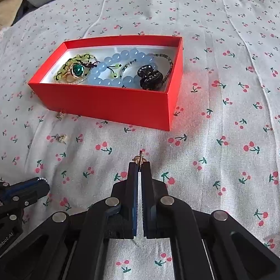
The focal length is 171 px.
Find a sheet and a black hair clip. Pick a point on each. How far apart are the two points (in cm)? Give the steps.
Sheet: at (256, 74), depth: about 19.0 cm
Black hair clip: at (149, 77), depth: about 15.6 cm
Difference across the image: about 15.5 cm
Depth difference = 19.0 - 15.6 = 3.4 cm
Distance = sqrt(difference across the image^2 + depth difference^2) = sqrt(15.5^2 + 3.4^2) = 15.9 cm
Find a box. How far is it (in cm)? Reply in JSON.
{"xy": [117, 105], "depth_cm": 16.6}
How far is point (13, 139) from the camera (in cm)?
20.9
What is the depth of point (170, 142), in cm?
16.8
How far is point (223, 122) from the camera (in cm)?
16.5
